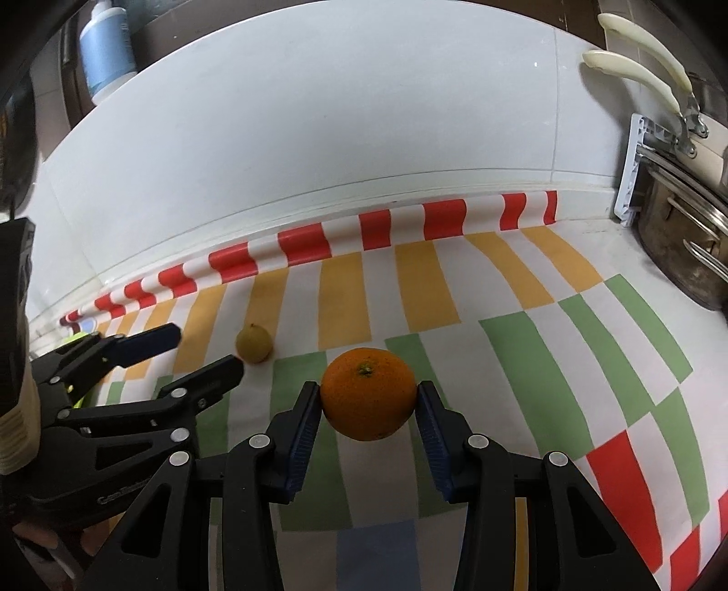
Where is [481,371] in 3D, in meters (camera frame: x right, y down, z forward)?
(0.071, 0.037, 0.164)

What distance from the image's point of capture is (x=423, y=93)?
0.619 ft

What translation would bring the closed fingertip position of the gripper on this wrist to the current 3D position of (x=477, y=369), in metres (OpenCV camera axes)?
(0.068, -0.001, 0.035)

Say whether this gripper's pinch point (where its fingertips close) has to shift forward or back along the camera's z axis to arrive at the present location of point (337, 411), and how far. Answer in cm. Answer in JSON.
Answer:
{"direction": "back", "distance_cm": 2.3}

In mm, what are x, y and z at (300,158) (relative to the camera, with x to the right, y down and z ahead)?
(-61, -139, 220)

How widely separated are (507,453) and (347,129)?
0.25 meters

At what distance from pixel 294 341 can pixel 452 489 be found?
0.16m

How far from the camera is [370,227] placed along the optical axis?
250 millimetres

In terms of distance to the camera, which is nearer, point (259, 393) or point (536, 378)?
point (536, 378)

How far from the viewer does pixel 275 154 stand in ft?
0.70

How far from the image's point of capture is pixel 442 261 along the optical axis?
24.3 centimetres

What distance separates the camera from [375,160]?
0.23 metres

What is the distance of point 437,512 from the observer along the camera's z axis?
0.361ft

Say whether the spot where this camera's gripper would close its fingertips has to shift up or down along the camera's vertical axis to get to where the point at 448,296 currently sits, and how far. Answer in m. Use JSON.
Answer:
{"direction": "up", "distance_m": 0.049}

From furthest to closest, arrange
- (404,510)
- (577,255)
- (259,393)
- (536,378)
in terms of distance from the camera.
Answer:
1. (577,255)
2. (259,393)
3. (536,378)
4. (404,510)

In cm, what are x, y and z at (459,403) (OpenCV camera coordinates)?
(5.3, 5.3, 15.1)

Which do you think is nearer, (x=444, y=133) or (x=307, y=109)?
(x=307, y=109)

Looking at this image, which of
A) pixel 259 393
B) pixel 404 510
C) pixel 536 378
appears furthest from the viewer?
pixel 259 393

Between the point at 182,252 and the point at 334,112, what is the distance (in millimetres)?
211

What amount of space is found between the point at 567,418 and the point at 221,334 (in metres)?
0.27

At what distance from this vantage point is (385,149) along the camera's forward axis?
22.5 cm

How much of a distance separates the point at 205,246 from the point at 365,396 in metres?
0.24

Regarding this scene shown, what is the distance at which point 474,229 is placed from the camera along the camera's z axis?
0.876 feet

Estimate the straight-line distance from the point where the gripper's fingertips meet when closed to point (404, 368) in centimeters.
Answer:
2.5

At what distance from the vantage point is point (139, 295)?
25.5 centimetres

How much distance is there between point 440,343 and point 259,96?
0.810 feet

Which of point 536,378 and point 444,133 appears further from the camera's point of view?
point 444,133
